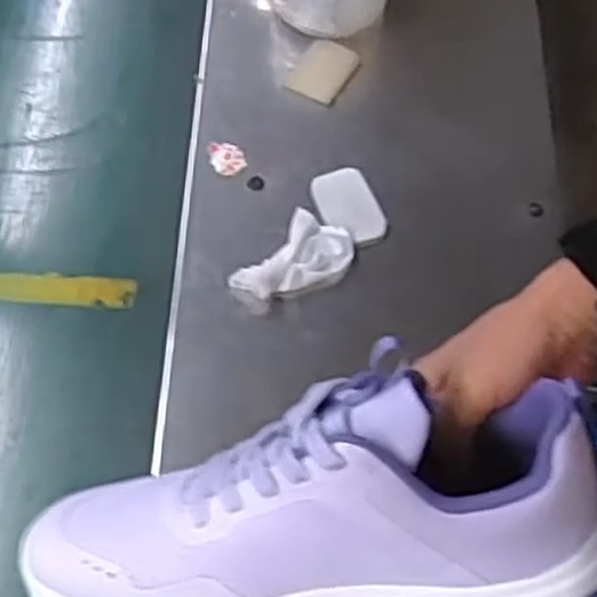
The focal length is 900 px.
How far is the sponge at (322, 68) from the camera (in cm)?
69.6
